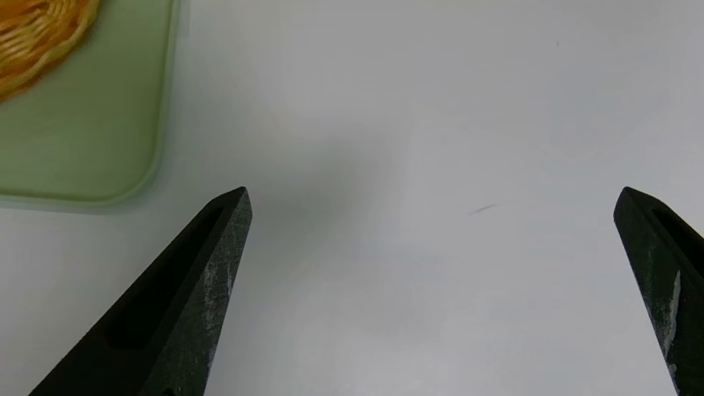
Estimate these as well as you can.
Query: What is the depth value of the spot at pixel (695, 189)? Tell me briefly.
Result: Roughly 32.9 centimeters from the viewpoint.
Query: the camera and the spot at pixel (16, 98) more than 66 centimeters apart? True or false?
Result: False
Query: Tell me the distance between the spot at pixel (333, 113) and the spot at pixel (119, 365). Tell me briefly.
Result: Close to 25.2 centimeters.
